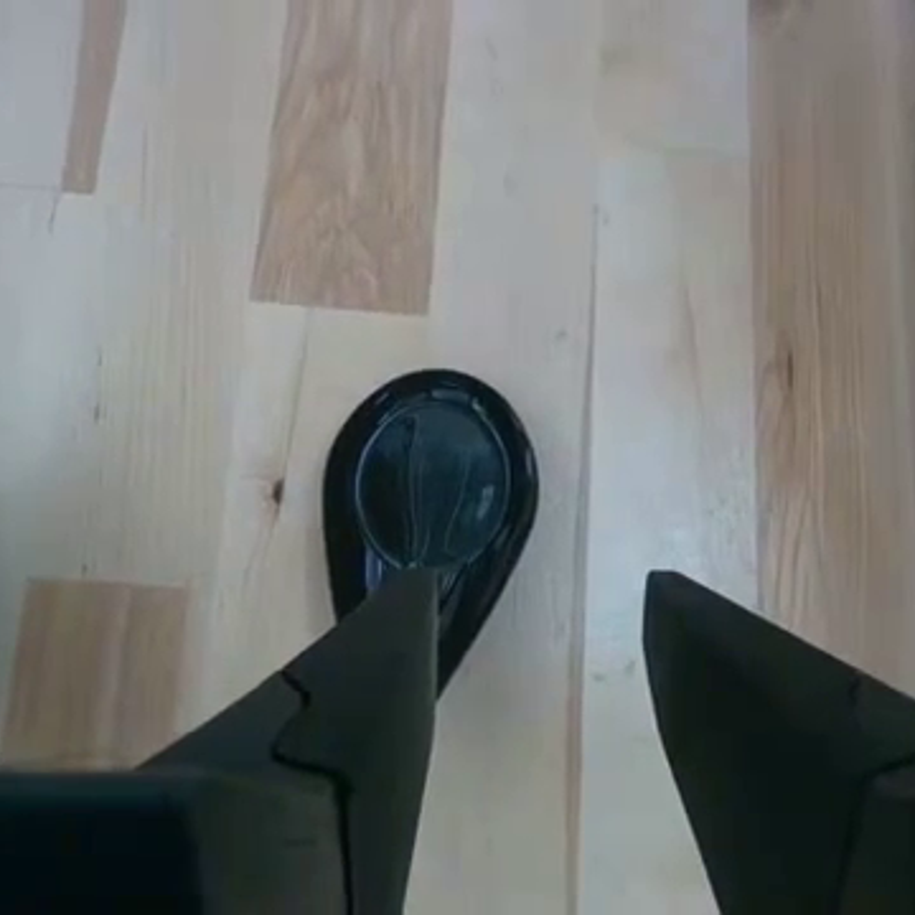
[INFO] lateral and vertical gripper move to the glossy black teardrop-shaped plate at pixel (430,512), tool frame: 2.0 centimetres left / 2.4 centimetres down.
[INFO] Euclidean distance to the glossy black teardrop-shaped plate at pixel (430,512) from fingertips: 8.7 centimetres.
